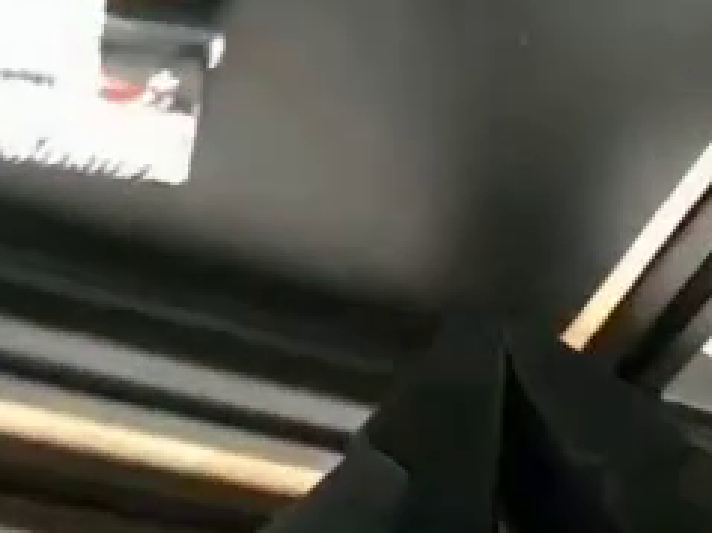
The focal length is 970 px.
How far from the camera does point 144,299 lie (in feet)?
0.570

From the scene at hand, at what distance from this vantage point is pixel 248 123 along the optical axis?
0.486ft

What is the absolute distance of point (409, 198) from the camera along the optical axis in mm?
161

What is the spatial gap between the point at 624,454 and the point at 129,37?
8.7 cm

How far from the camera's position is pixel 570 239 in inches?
6.65

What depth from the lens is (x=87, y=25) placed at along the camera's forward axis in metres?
0.126

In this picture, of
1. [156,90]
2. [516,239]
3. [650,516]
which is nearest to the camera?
[650,516]

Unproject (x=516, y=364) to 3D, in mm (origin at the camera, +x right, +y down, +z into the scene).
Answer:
(15, 9, 89)

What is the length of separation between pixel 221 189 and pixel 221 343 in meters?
0.033

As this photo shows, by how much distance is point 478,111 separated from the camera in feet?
0.489

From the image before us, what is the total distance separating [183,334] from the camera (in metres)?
0.175

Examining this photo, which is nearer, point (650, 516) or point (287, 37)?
point (650, 516)

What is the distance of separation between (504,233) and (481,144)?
0.021m

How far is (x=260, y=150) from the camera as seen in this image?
15.2 cm

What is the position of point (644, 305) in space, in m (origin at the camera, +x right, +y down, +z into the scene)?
(0.052, 0.007, 0.173)

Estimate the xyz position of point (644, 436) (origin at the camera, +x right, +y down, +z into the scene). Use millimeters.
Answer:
(22, 13, 74)

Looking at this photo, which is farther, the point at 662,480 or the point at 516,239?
the point at 516,239

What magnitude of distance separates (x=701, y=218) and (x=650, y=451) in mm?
101

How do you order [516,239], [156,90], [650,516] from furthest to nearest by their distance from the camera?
1. [516,239]
2. [156,90]
3. [650,516]

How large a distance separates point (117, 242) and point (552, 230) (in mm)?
74

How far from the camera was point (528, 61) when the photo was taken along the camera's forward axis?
0.468 ft

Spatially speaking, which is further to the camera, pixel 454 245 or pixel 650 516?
pixel 454 245
